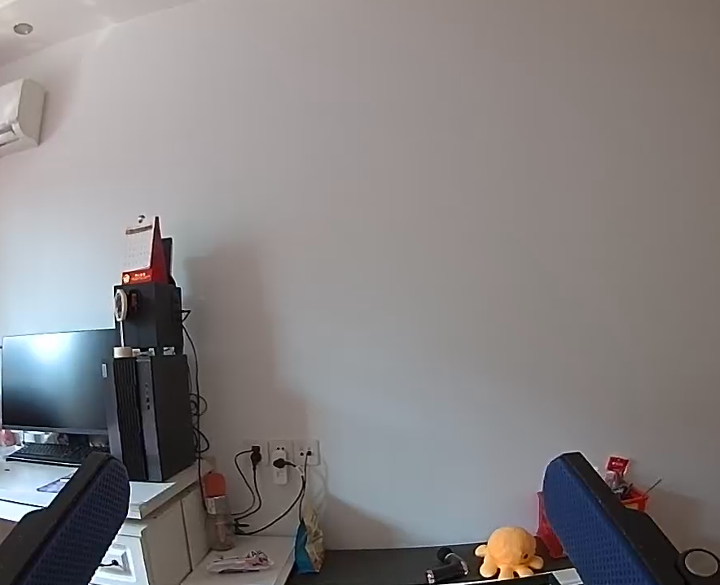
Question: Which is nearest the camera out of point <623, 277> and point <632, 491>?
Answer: point <632, 491>

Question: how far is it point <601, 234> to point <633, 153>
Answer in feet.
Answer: 1.2 feet

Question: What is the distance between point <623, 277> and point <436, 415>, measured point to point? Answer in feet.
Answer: 2.7 feet

